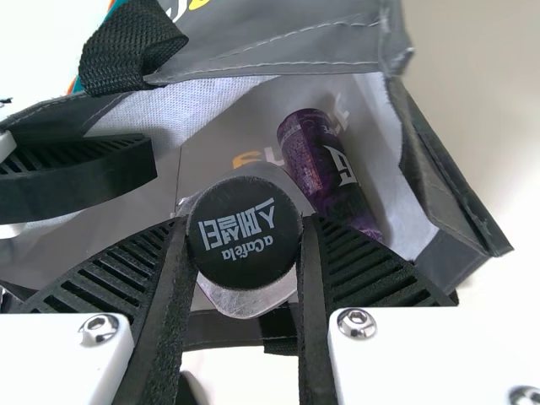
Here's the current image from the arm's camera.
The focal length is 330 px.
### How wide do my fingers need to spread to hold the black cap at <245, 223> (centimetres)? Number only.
3.7

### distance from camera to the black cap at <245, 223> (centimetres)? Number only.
10.7

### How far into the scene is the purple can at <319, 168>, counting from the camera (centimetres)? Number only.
26.9

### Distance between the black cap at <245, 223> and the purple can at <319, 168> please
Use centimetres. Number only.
17.2

